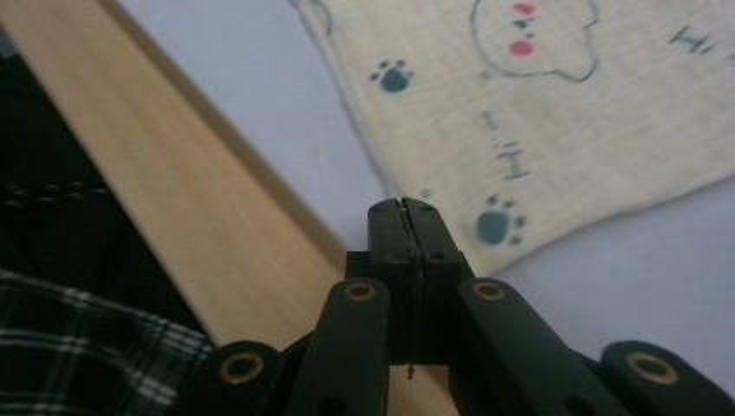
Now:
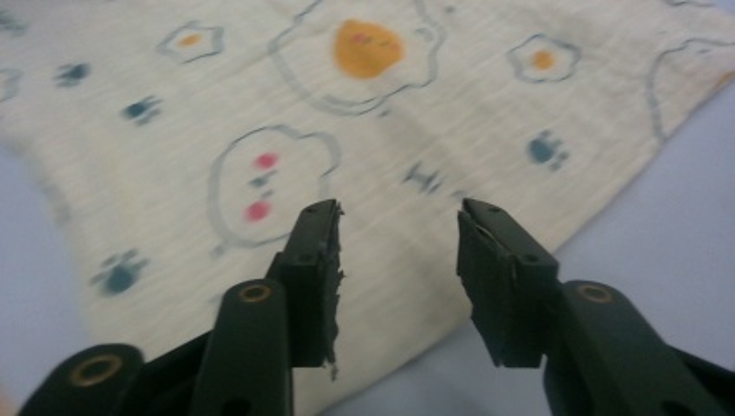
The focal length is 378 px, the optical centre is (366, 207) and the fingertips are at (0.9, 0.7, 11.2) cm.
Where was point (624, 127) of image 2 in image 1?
out of view
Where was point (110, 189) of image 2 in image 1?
[371, 10]
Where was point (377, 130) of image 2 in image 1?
out of view
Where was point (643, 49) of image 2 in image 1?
out of view
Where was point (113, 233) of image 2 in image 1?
[380, 45]
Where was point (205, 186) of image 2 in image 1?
[465, 21]
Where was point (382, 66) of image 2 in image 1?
out of view
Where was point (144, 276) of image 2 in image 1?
[415, 84]
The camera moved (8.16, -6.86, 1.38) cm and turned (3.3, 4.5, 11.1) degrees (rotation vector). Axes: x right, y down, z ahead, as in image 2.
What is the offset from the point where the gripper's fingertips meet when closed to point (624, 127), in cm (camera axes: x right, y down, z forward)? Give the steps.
In image 1: out of view, so can't triangulate
Depth ≈ 15.7 cm
Right of the camera = (x - centre x) × depth / focal length = (624 - 366) × 15.7 / 378 = 10.7 cm
Down from the camera = (y - centre y) × depth / focal length = (127 - 207) × 15.7 / 378 = -3.3 cm
From the fingertips = (right, down, depth) - fingertips = (10.7, -3.3, 15.7) - (0.9, 0.7, 11.2) = (9.8, -4.0, 4.5) cm
Between the fingers? no
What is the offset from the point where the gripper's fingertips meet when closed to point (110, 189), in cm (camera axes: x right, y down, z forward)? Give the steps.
In image 1: (371, 10)
Lens distortion: small
Corrected for the turn = (371, 10) rotated by (-3.3, -4.5, -11.1) degrees = (307, 41)
Shift in x = 307 - 110 = 197 px
Pixels from centre = 307 - 366 = -59 px
Depth = (focal length × move right - pixels from centre × move ahead) / shift = (378 × 8.16 - (-59) × 1.38) / 197 = (3084.48 - (-81.42)) / 197 = 3165.9 / 197 = 16.1 cm
Right of the camera ≈ -11.1 cm
Down from the camera ≈ -0.8 cm
From the fingertips = (right, down, depth) - fingertips = (-11.1, -0.8, 16.1) - (0.9, 0.7, 11.2) = (-12.0, -1.5, 4.9) cm
Between the fingers? no
